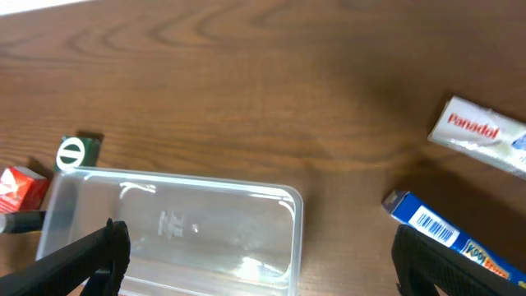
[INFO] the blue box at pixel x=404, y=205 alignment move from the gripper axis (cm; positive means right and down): (13, 7)
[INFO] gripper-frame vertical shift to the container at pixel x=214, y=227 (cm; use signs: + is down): 19
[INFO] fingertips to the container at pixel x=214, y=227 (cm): 30
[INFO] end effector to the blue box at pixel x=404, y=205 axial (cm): 12
